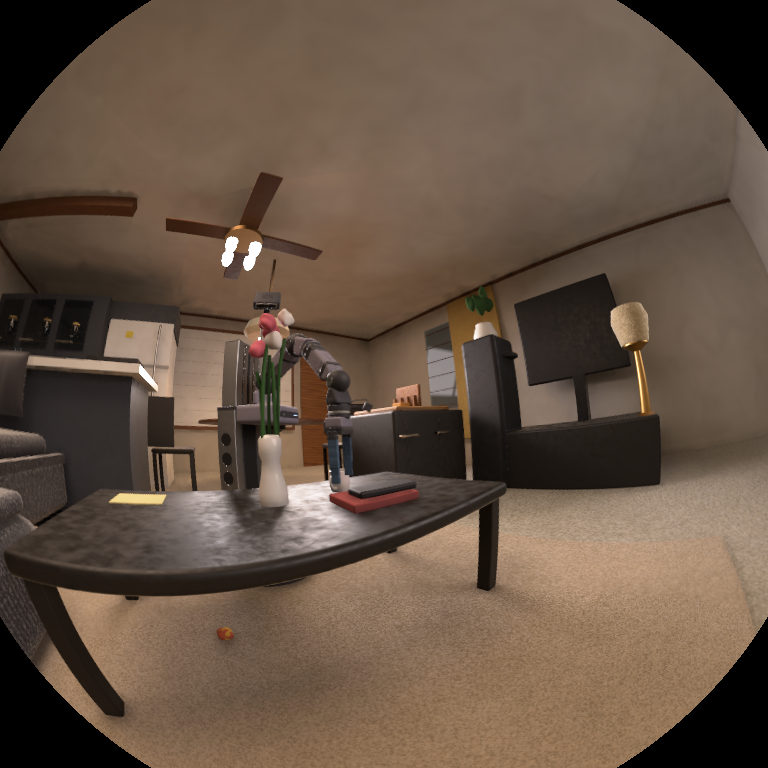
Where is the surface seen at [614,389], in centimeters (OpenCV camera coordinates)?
(260.3, 6.2, 227.9)

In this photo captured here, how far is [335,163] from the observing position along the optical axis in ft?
5.441

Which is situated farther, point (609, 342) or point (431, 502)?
point (609, 342)

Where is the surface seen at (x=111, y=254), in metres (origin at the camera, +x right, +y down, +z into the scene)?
(-3.333, -1.584, 1.810)

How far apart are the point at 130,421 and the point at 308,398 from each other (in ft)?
12.752

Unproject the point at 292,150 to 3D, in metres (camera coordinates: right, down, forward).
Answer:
(-0.706, -1.801, 1.453)

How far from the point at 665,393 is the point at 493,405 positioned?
209.1 cm

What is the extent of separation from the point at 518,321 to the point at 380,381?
325.2 cm

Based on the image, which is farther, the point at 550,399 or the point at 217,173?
the point at 550,399

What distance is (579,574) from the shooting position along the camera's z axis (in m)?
0.637

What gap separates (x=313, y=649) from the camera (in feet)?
1.544

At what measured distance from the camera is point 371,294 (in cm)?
406.0

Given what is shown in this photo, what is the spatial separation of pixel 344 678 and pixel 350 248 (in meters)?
3.410

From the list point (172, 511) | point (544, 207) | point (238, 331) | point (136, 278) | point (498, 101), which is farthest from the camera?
point (238, 331)

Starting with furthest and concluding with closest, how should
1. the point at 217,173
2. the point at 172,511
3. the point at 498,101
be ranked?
the point at 217,173, the point at 498,101, the point at 172,511

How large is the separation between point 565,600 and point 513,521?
88.1 cm

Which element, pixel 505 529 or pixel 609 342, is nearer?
pixel 505 529

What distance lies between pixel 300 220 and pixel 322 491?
2.551 m

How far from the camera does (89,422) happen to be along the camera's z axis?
2.781 feet

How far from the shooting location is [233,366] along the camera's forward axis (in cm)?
108.2

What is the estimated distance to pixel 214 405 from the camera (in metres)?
3.803

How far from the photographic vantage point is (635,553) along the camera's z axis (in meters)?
0.588

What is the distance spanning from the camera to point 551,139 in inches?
48.26
